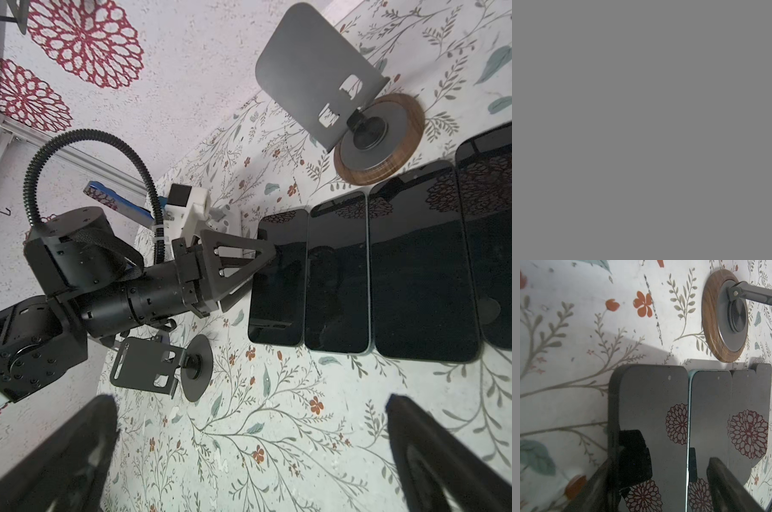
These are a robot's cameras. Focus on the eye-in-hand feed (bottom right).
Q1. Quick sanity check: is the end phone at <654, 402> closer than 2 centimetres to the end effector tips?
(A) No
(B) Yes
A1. A

